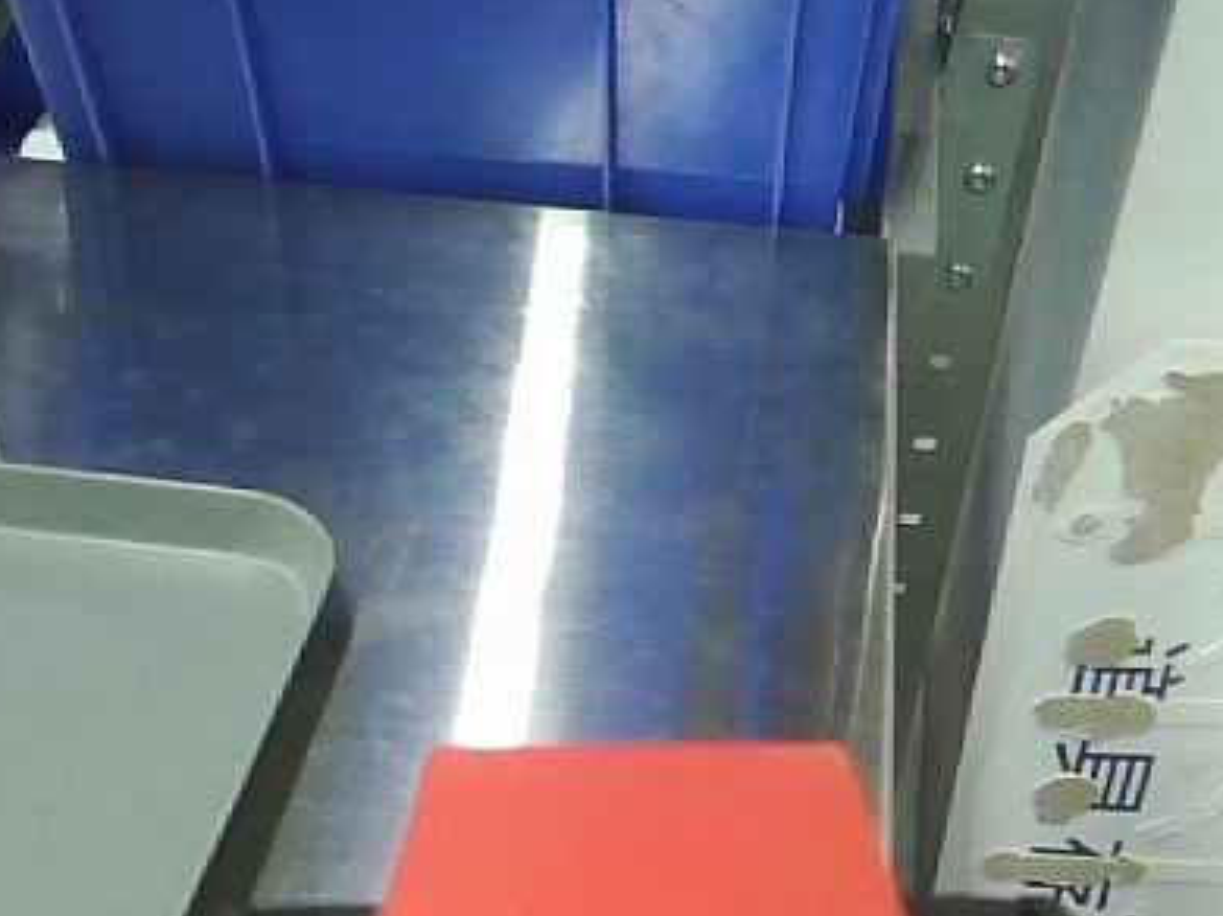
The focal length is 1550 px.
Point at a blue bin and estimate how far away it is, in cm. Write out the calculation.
Location: (672, 51)
Edges: (36, 58), (889, 58)
Size in pixels = 889 - 36 = 853 px
Physical size ≈ 31.5 cm
Depth = focal length · physical size / size in pixels = 1550 · 31.5 / 853 = 57.2 cm
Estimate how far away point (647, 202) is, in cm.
59.4
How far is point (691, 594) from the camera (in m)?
0.417
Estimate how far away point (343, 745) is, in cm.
37.4
